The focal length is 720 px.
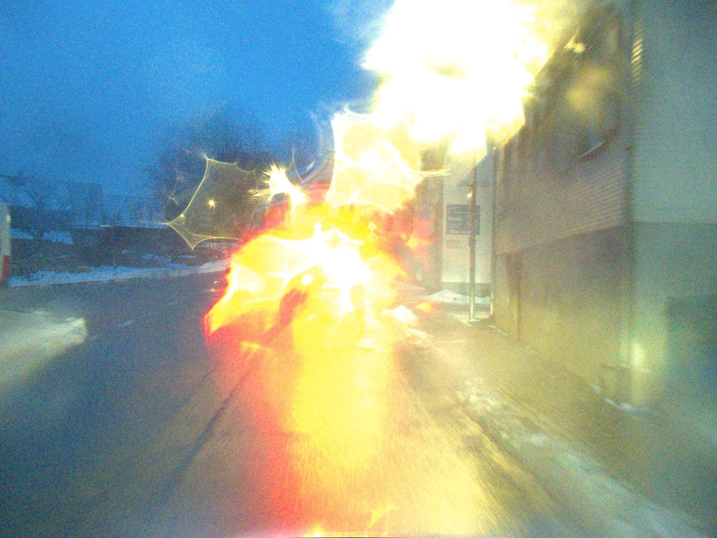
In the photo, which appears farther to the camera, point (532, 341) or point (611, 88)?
point (532, 341)

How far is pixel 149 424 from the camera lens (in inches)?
275

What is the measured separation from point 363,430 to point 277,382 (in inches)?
106

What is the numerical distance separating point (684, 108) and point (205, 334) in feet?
33.1

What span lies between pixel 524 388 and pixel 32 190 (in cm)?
4529

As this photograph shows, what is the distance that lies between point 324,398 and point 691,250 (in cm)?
424

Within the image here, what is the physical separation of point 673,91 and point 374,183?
4907cm

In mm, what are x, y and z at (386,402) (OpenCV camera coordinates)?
(324, 1449, 8259)

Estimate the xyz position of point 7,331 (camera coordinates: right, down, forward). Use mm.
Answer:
(-6439, 1100, 13183)

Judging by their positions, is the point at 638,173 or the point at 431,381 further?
the point at 431,381

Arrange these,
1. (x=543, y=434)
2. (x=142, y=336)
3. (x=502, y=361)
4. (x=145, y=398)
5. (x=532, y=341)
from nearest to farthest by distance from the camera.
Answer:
(x=543, y=434) → (x=145, y=398) → (x=502, y=361) → (x=532, y=341) → (x=142, y=336)

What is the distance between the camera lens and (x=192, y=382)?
930 cm

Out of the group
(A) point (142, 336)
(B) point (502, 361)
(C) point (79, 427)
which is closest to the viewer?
(C) point (79, 427)

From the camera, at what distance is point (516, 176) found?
14.0 metres

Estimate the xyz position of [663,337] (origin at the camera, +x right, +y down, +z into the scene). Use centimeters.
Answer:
(310, 66, 743)

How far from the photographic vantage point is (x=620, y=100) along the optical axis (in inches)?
320

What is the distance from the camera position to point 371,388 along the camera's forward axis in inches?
360

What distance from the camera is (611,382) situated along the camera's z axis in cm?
786

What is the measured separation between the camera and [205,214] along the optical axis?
224ft

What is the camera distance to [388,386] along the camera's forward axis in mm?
9190

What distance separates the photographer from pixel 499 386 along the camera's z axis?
8642mm

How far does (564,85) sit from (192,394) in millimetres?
6942
